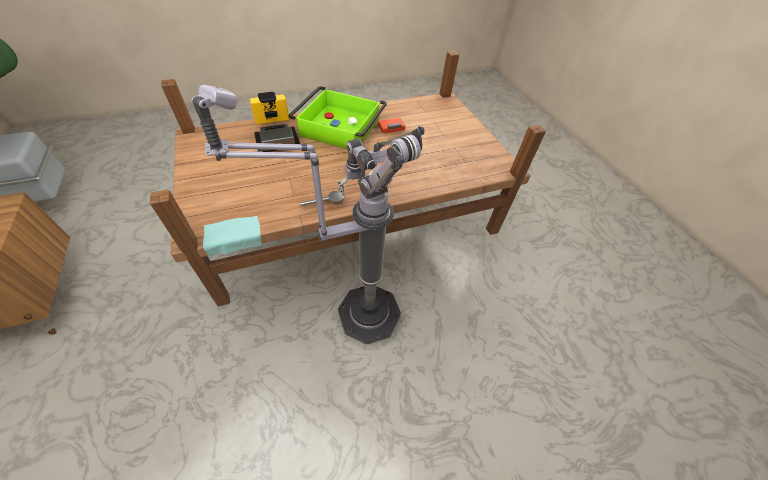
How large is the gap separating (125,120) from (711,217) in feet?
16.508

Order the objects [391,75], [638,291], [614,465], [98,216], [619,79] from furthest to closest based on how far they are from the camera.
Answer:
[391,75], [619,79], [98,216], [638,291], [614,465]

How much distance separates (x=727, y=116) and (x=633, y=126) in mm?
643

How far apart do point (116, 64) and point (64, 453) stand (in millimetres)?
3061

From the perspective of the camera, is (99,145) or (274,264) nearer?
(274,264)

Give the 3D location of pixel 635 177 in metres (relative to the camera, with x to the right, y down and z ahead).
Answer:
(2.193, -0.545, 2.976)

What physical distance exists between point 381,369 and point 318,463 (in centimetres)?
52.6

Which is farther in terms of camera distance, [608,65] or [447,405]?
[608,65]

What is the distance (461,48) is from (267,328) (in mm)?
3797

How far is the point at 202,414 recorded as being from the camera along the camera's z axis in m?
1.695

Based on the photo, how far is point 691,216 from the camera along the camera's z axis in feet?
8.646

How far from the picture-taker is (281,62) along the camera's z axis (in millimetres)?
3474

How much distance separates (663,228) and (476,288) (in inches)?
67.33

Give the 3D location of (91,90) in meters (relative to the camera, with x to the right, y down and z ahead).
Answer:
(-2.659, -1.359, 3.103)

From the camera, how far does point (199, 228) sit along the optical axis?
1.422m

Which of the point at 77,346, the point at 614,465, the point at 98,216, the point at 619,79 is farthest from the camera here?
the point at 619,79

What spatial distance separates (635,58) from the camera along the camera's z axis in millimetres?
2753

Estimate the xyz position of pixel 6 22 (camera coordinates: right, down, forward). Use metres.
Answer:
(-2.879, -1.659, 2.603)

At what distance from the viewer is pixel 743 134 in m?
2.237

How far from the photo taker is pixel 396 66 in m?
3.923

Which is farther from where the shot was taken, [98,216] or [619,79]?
[619,79]

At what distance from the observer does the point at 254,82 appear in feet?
11.574

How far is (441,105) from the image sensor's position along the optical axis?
2.168 m
